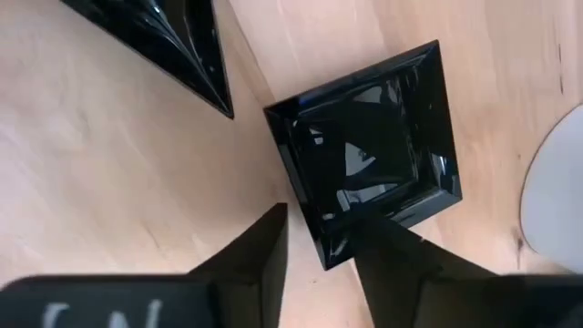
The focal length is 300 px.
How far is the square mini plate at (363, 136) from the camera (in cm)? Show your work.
Real span ~ 6.2 cm
Edge pixels: (349, 76), (409, 226)
Span in the image = sqrt((409 - 349)**2 + (226 - 76)**2) = 162 px
Distance = focal length * real span / span in the image = 300 * 6.2 / 162 = 11.5 cm
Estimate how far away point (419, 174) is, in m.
0.118
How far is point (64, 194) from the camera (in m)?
0.090
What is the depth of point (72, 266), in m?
0.096
